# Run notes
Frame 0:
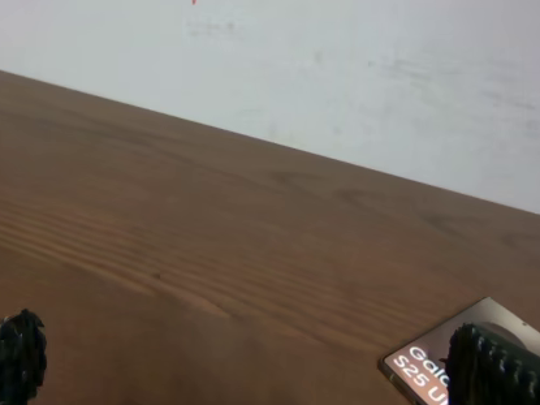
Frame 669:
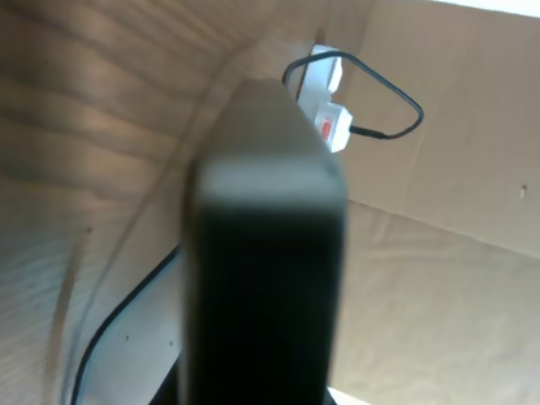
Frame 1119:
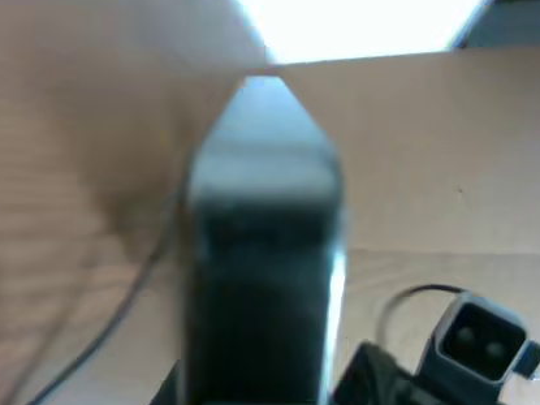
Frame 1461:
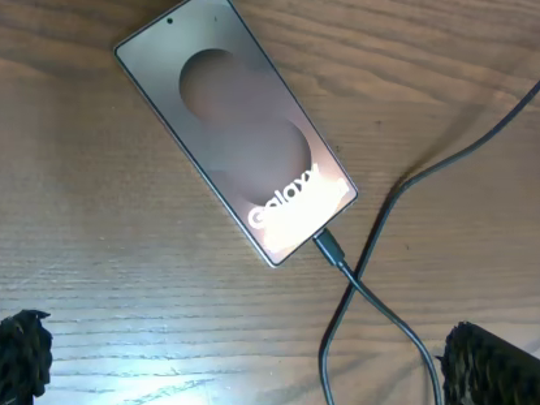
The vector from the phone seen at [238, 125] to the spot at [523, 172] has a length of 24.3 centimetres.
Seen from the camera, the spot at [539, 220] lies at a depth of 35.8 centimetres.
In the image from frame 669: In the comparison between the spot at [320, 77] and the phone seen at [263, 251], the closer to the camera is the phone seen at [263, 251].
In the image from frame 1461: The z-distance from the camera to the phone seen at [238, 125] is 26.1 centimetres.
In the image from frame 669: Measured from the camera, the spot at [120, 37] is 14.9 centimetres away.
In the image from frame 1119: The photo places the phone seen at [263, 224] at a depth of 4.9 centimetres.
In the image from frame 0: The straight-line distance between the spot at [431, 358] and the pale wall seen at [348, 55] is 37.8 centimetres.
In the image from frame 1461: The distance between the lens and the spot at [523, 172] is 35.2 centimetres.
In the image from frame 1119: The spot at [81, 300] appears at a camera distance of 25.0 centimetres.
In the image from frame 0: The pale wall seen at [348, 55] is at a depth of 54.6 centimetres.
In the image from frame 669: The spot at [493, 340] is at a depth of 83.4 centimetres.
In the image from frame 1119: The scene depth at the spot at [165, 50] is 37.0 centimetres.
